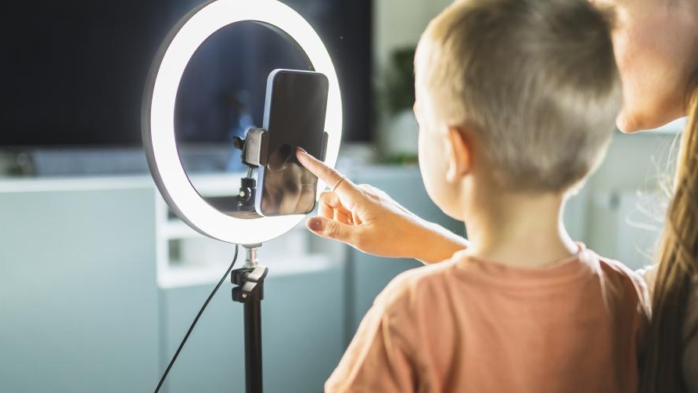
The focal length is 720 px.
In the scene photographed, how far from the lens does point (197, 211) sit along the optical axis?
0.76 meters

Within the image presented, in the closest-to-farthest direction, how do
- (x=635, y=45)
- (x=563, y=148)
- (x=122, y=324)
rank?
(x=563, y=148), (x=635, y=45), (x=122, y=324)

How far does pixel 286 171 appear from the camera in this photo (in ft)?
2.64

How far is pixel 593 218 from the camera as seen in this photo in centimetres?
255

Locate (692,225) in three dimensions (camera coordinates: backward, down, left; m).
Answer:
(-0.72, 0.03, -0.35)

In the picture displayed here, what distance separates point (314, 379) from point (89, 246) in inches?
32.6

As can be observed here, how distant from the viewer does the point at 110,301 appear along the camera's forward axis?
6.40 feet

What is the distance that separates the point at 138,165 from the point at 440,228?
1463mm

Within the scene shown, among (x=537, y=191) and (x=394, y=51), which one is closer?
(x=537, y=191)

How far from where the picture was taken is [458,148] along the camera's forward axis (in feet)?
2.08

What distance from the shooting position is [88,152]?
2.16m

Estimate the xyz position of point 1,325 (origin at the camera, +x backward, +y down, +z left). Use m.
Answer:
(-1.83, 0.31, 0.84)

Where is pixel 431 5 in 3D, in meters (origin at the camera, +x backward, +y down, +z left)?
(-3.10, -0.82, -0.36)

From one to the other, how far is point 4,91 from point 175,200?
1589 mm

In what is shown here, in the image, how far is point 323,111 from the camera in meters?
0.83

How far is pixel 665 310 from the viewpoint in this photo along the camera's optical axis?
0.70 metres

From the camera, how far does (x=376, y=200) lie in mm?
931

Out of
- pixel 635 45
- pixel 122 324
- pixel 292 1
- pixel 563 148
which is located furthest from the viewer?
pixel 292 1

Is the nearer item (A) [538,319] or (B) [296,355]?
(A) [538,319]

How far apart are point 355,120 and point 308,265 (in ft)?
2.29

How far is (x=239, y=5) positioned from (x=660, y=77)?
48 centimetres

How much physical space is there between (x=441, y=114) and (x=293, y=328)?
171cm

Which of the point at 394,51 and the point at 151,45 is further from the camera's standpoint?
the point at 394,51
